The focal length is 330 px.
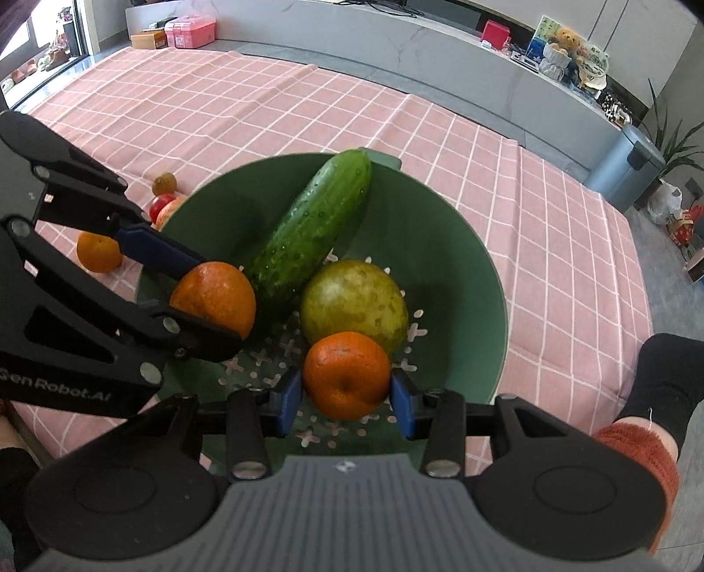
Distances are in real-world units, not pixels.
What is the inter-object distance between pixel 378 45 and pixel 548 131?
0.910 meters

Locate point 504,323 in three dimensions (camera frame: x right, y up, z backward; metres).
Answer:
(0.081, -0.014, -0.158)

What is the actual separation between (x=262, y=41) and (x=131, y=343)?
6.480 feet

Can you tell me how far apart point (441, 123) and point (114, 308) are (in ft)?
1.458

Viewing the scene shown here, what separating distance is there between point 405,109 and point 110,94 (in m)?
0.491

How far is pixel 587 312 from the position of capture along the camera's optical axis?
27.6cm

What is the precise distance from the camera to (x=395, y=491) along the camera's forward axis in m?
0.047

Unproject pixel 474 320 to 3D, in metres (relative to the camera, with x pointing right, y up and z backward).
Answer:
(0.074, -0.014, -0.184)

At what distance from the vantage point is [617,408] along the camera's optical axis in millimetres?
224

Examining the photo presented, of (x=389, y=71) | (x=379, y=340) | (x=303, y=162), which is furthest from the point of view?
(x=389, y=71)

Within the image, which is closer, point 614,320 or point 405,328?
point 405,328

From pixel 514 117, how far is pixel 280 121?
141.0 cm

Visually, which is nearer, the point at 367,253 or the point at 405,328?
the point at 405,328

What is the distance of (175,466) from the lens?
0.169 ft

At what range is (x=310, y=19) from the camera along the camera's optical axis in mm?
1208

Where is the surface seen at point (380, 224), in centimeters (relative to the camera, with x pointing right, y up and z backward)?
(2.3, 5.0, -22.7)

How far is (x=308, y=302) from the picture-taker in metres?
0.188

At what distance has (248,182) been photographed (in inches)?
7.63

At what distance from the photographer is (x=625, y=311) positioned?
287 millimetres

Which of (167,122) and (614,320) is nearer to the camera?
(614,320)

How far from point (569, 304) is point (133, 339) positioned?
34.5cm

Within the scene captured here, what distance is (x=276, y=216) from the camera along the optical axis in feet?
0.726

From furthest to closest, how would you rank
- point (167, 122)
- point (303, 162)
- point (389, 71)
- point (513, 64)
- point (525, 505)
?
point (389, 71) > point (513, 64) > point (167, 122) > point (303, 162) > point (525, 505)
